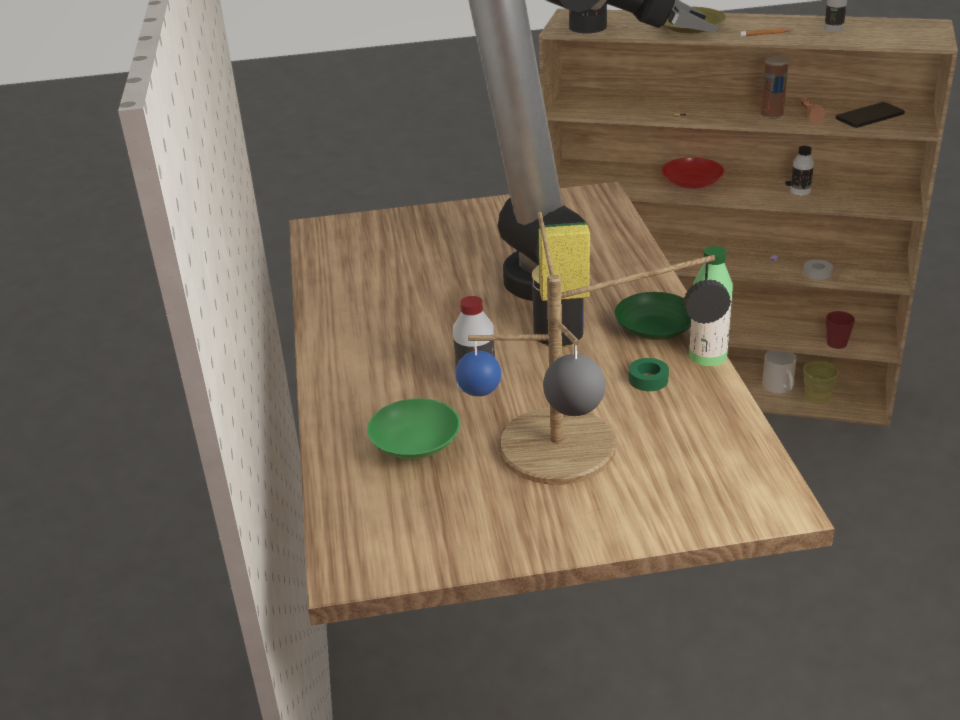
Question: Farther one, the bowl at pixel (413,428) or the ball at pixel (574,385)?
Answer: The bowl, by depth.

Question: Which is more close to camera, the spot at pixel (480,209) or the spot at pixel (670,308)?
Answer: That's the spot at pixel (670,308).

Question: What's the camera depth reading for the spot at pixel (773,130)?
Answer: Roughly 2.64m.

Question: Now determine: the spot at pixel (130,280) or the cap at pixel (707,301), which is farther from the camera?
Answer: The more distant is the spot at pixel (130,280).

Question: If I'm looking through this camera, how far away is the spot at pixel (365,303)?
Answer: Maybe 1.82m.

Question: What is the Euclidean distance between the spot at pixel (365,303) and the bowl at pixel (413,428)?
Answer: That's roughly 0.35m.

Question: Estimate the distance from the camera to the spot at pixel (591,437).
Answer: Around 1.48m.

Question: Say the depth of the spot at pixel (541,315).
Answer: It's 1.67m away.

